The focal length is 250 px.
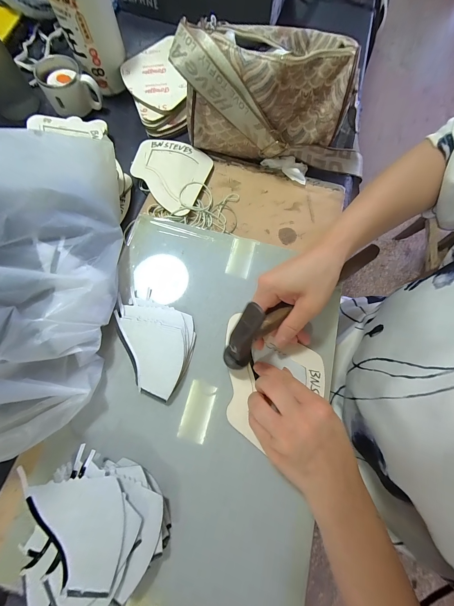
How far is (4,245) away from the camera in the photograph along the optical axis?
22.3 centimetres

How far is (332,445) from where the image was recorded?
207 millimetres

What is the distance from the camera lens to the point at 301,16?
1.801ft

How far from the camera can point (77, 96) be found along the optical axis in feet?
1.29

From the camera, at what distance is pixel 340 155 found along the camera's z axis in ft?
1.31

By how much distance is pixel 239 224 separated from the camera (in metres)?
0.36

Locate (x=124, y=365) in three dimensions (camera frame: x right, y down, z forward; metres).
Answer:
(-0.115, 0.071, 0.276)

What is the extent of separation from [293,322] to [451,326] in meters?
0.12

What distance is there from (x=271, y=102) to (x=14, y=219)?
1.038 feet

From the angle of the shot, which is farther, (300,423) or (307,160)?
(307,160)

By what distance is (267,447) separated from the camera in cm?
22.1

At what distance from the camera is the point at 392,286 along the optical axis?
1132 millimetres

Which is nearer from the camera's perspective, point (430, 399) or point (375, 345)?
point (430, 399)

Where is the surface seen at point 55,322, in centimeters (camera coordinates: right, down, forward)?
(-16.0, 1.8, 22.7)

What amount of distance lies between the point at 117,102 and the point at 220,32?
9.77 inches

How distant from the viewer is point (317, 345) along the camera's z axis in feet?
0.96

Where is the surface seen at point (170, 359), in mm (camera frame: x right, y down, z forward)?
(-61, 61, 265)

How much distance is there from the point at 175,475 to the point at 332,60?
20.03 inches

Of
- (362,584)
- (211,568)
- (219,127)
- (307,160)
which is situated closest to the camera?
(362,584)

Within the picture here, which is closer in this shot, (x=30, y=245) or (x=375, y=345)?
(x=30, y=245)

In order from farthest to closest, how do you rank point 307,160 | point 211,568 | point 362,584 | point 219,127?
point 307,160, point 219,127, point 211,568, point 362,584

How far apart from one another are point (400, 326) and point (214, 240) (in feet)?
0.76

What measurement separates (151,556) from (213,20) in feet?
1.81
